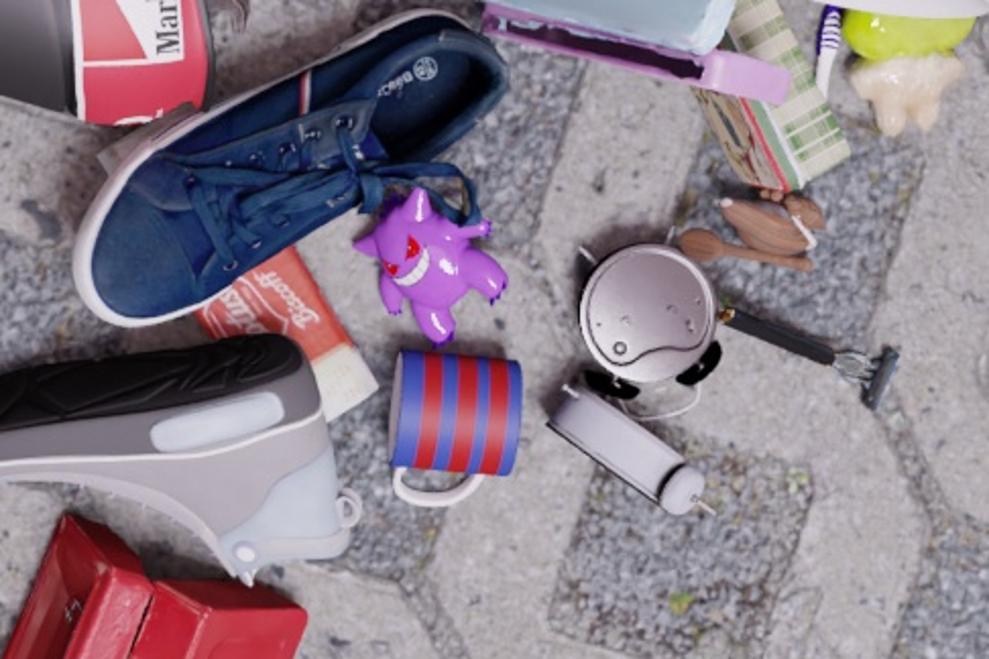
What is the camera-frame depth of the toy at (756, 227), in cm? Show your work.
Edges: (675, 233), (814, 247)
Actual size parallel to the image plane ≈ 8.9 cm
Size in the image = √((814 − 675)² + (247 − 233)²) = 140 px
Focal length ≈ 1870 px
Depth = focal length × actual size ÷ size in the image = 1870 × 8.9 ÷ 140 = 118.9 cm
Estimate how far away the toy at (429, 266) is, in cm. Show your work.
Edges: (406, 195), (498, 300)
Actual size parallel to the image plane ≈ 8.8 cm
Size in the image = √((498 − 406)² + (300 − 195)²) = 140 px
Depth = focal length × actual size ÷ size in the image = 1870 × 8.8 ÷ 140 = 117.5 cm
